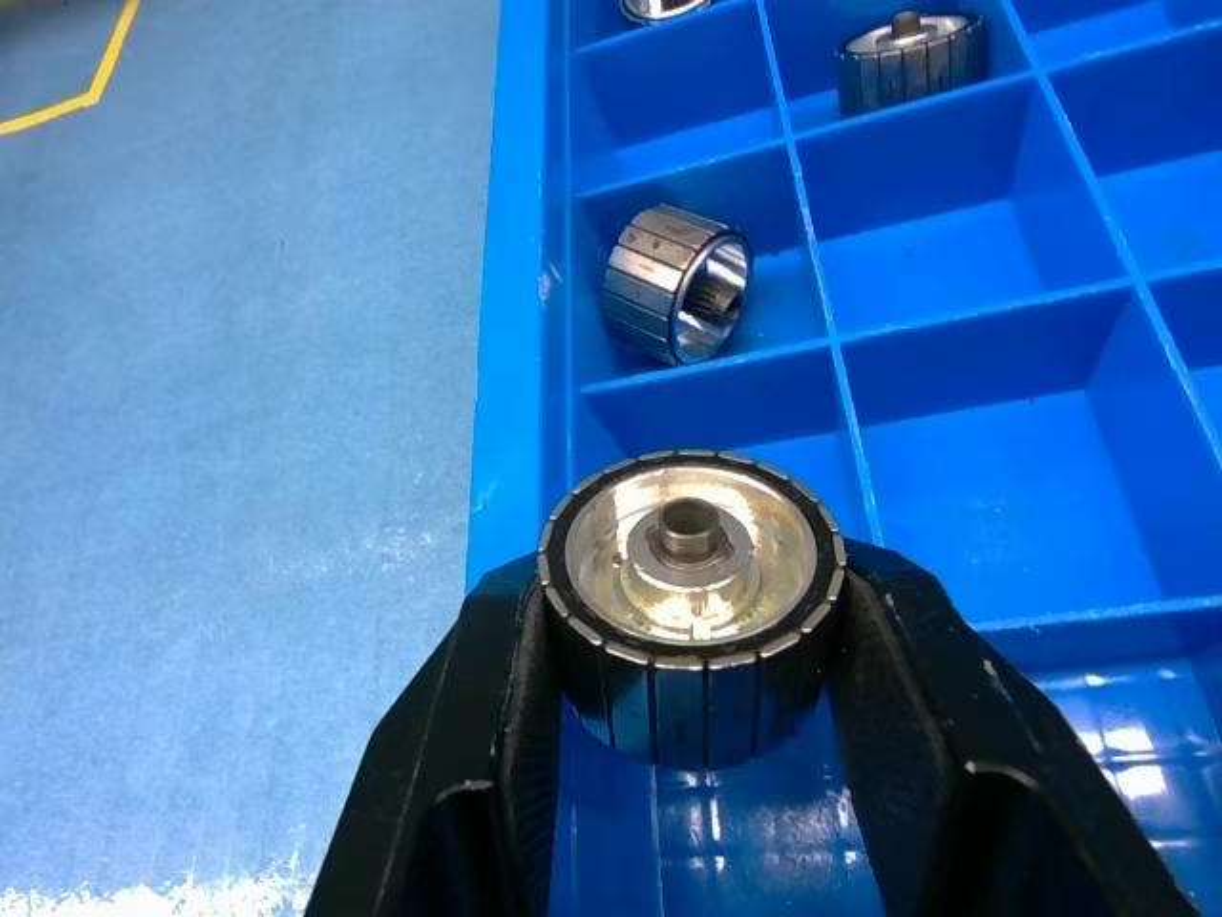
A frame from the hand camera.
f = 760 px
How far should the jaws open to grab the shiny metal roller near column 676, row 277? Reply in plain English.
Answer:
3.3 centimetres, roughly.
